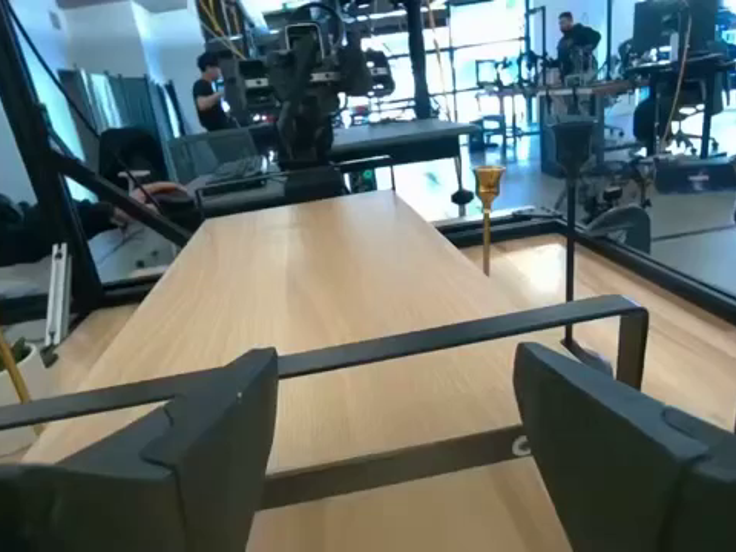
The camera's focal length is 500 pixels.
<question>Is it the surface at 597,238 or the surface at 269,184 that's closer to the camera?</question>
<answer>surface at 597,238</answer>
<question>How far does the surface at 709,474 sit from the surface at 170,235? [millimeters] Leave out the unit.</question>
<answer>740</answer>
<question>How far into the scene is the surface at 709,474, counting from the camera? [millimeters] Leave out the unit.</question>
<answer>59</answer>
<question>Which one is closer up, the surface at 321,100 or the surface at 170,235?</question>
<answer>surface at 321,100</answer>
<question>Going by depth from the camera, is the surface at 75,167 the nearer one relative to the surface at 647,135? Return a boolean.</question>
<answer>true</answer>
<question>Could you work out the distance between the surface at 597,238 and the surface at 75,167? [millimeters] Leave out the unit.</question>
<answer>720</answer>
<question>How far is the surface at 647,135 away from the surface at 321,100? [millimeters] Leave out the unit.</question>
<answer>4826</answer>
